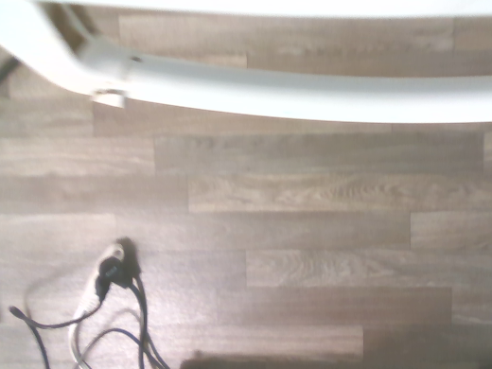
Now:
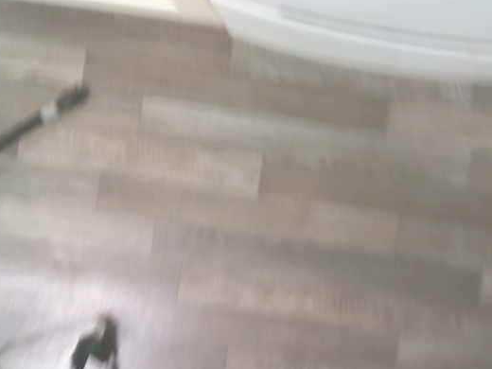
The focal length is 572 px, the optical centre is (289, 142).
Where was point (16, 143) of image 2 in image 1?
[4, 85]
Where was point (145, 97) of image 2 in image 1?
[120, 18]
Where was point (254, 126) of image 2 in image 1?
[232, 29]
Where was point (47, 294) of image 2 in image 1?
[63, 227]
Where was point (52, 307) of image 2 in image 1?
[70, 238]
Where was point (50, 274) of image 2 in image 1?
[63, 208]
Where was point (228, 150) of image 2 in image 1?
[212, 58]
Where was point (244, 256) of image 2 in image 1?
[246, 160]
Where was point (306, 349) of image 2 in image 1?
[321, 240]
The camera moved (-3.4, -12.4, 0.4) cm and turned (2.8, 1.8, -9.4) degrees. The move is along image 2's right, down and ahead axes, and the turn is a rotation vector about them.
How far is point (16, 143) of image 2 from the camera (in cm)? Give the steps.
In image 1: (4, 85)
Lens distortion: small
With the camera's turn undone = (4, 85) rotated by (-2.8, -1.8, 9.4) degrees = (-6, 65)
Parallax in y = 65 − 143 = -78 px
Pixels from centre = 65 − 142 = -77 px
Depth = (focal length × move down − pixels from centre × move ahead) / parallax = (572 × (-12.4) − (-77) × 0.4) / (-78) = (-7092.8 − (-30.8)) / (-78) = -7062 / (-78) = 90.5 cm
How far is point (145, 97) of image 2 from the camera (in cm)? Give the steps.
In image 1: (120, 18)
Lens distortion: small
With the camera's turn undone = (120, 18) rotated by (-2.8, -1.8, 9.4) degrees = (123, 19)
Parallax in y = 19 − 97 = -78 px
Pixels from centre = 19 − 142 = -123 px
Depth = (focal length × move down − pixels from centre × move ahead) / parallax = (572 × (-12.4) − (-123) × 0.4) / (-78) = (-7092.8 − (-49.2)) / (-78) = -7043.6 / (-78) = 90.3 cm
